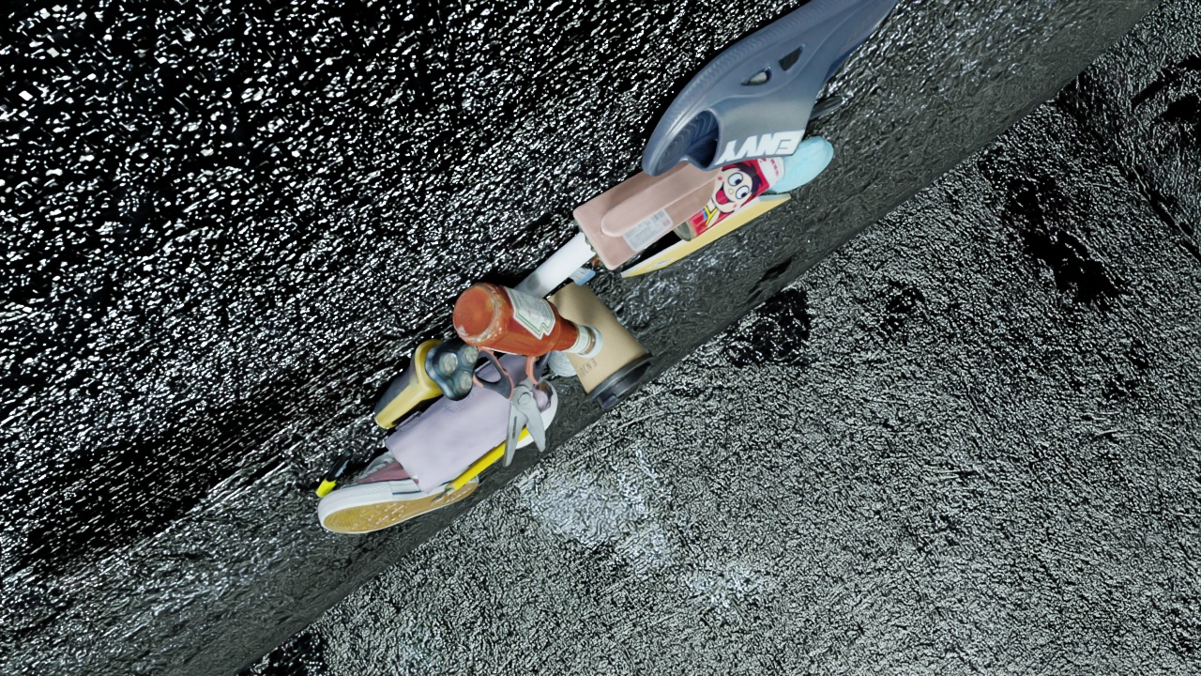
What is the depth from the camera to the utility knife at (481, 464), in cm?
111.4
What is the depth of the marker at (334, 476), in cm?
106.0
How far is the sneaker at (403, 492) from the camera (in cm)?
115.4
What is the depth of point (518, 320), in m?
0.811
